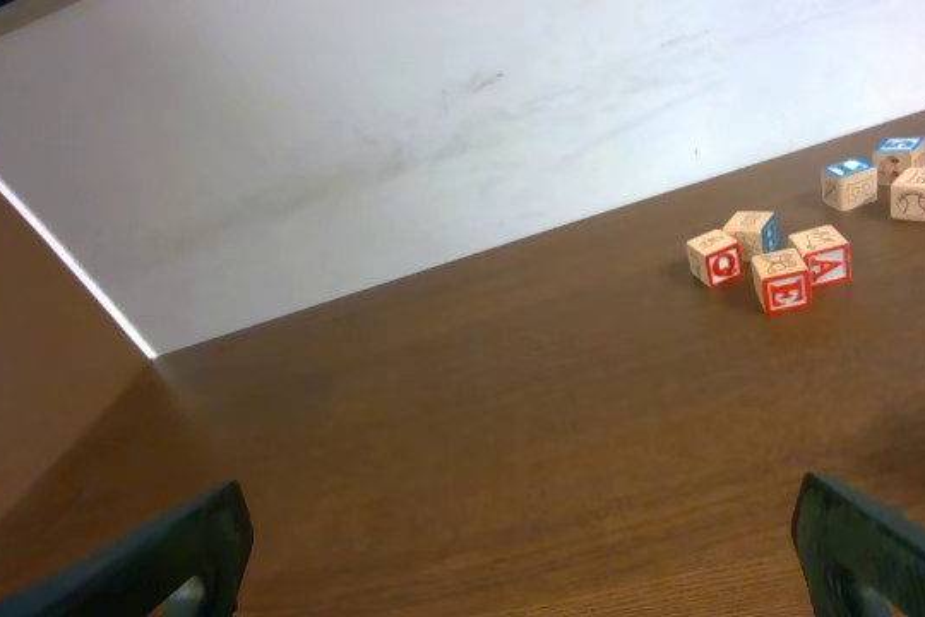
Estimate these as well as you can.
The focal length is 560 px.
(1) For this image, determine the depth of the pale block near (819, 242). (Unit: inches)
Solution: 14.9in
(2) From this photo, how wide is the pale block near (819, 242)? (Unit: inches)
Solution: 1.2in
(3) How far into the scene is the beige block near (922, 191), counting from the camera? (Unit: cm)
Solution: 39.5cm
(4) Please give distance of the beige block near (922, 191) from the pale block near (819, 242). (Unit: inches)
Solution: 3.7in
